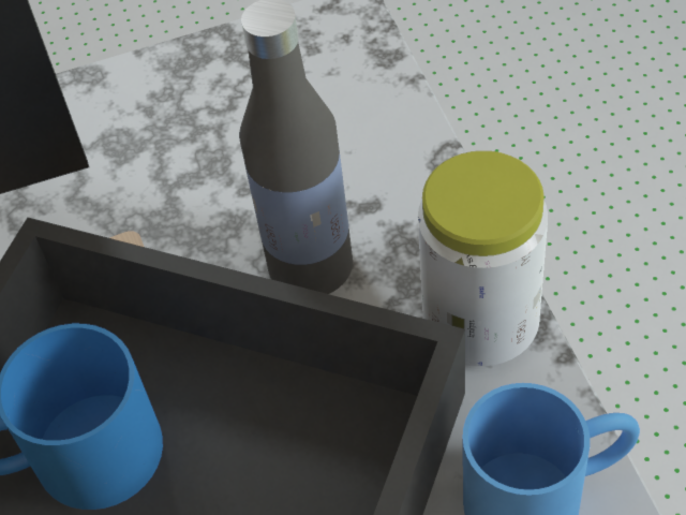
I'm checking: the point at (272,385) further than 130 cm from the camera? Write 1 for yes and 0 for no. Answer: 0
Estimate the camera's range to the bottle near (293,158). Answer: Approx. 74.4 cm
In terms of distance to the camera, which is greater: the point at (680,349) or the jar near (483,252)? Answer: The point at (680,349)
